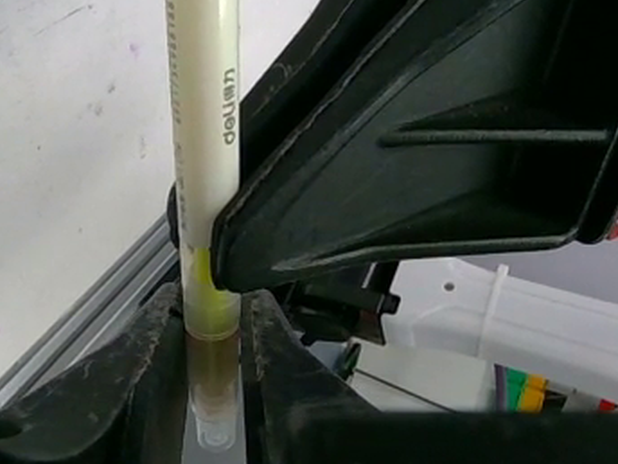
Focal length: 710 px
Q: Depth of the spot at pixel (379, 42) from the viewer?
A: 11.4 cm
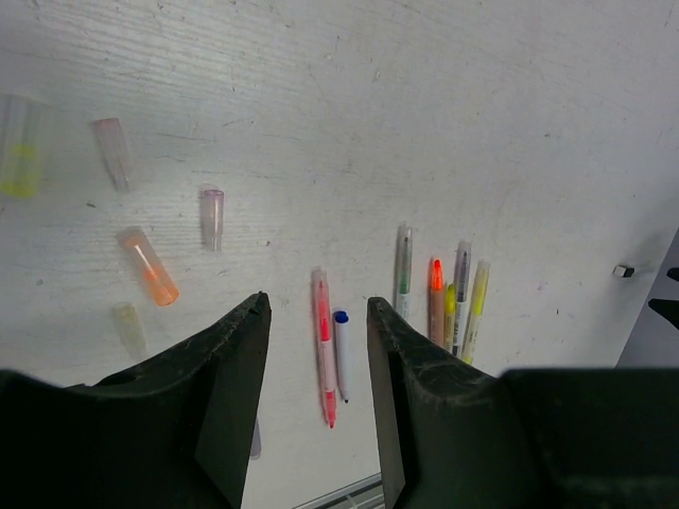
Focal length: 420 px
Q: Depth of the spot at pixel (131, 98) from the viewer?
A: 18.4 cm
